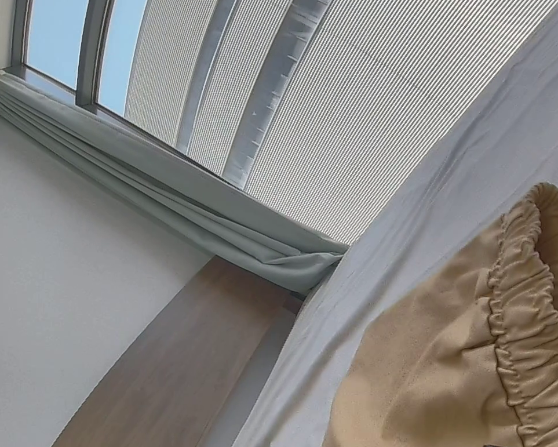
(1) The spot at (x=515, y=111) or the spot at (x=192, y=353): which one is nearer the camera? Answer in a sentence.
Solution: Measured from the camera, the closer of the spot at (x=515, y=111) and the spot at (x=192, y=353) is the spot at (x=515, y=111).
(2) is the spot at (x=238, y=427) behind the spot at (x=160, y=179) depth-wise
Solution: nope
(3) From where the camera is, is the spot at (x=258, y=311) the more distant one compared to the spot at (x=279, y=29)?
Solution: yep
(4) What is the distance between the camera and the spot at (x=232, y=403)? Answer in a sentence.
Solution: The photo places the spot at (x=232, y=403) at a depth of 36.4 inches.
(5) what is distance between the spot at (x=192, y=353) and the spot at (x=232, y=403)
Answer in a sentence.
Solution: The distance of the spot at (x=192, y=353) from the spot at (x=232, y=403) is about 9.1 inches.
